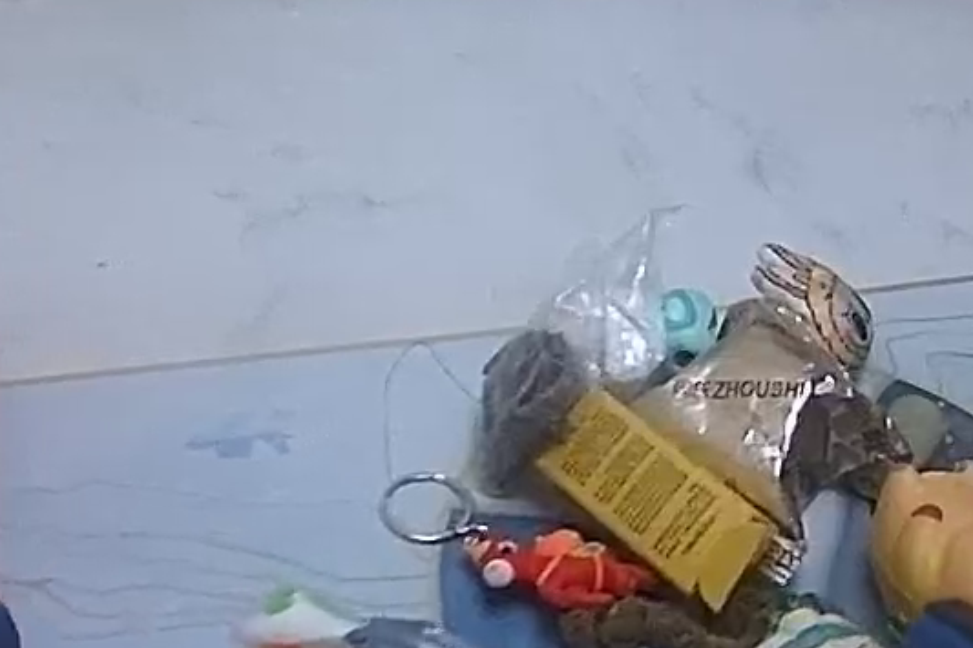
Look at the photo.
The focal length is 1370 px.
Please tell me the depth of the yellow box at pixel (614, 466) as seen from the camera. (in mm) roughly 413 mm
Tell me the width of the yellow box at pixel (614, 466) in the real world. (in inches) roughly 1.3 in
